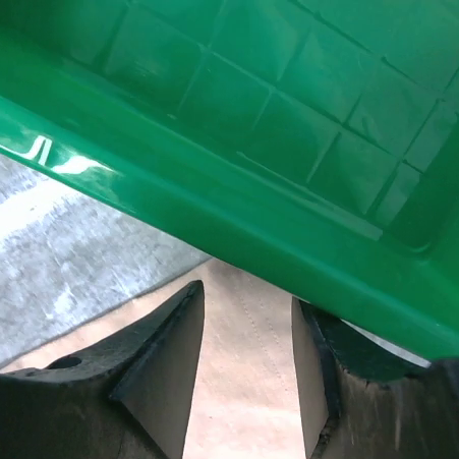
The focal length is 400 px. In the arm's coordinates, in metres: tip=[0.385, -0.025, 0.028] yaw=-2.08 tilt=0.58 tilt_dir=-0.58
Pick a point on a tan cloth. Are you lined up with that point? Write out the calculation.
Tan cloth: pixel (244, 435)
Where the gripper would land: (246, 274)
Gap right in the picture ≈ -0.001 m
Gap up in the picture ≈ -0.084 m
Picture right, in the arm's axes = (cos(yaw), sin(yaw)) = (cos(-2.08), sin(-2.08)) = (-0.487, -0.873)
Picture up, in the arm's axes = (-sin(yaw), cos(yaw)) = (0.873, -0.487)
Move = gap right × picture right + gap up × picture up = -0.001 × (-0.487, -0.873) + (-0.084) × (0.873, -0.487) = (-0.073, 0.042) m
New position = tip + move = (0.385, -0.025) + (-0.073, 0.042) = (0.312, 0.017) m
Length of the move = √((-0.073)² + 0.042²) = 0.084 m
Lined up (within 0.02 m)? 0.084 ≥ 0.02, so no
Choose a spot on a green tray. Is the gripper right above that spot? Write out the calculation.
Green tray: pixel (370, 153)
Where the gripper would land: (246, 274)
Gap right in the picture ≈ 0.048 m
Gap up in the picture ≈ 0.049 m
Picture right, in the arm's axes = (cos(yaw), sin(yaw)) = (cos(-2.08), sin(-2.08)) = (-0.487, -0.873)
Picture up, in the arm's axes = (-sin(yaw), cos(yaw)) = (0.873, -0.487)
Move = gap right × picture right + gap up × picture up = 0.048 × (-0.487, -0.873) + 0.049 × (0.873, -0.487) = (0.019, -0.066) m
New position = tip + move = (0.385, -0.025) + (0.019, -0.066) = (0.404, -0.091) m
Length of the move = √(0.019² + (-0.066)²) = 0.069 m
Lined up (within 0.02 m)? 0.069 ≥ 0.02, so no
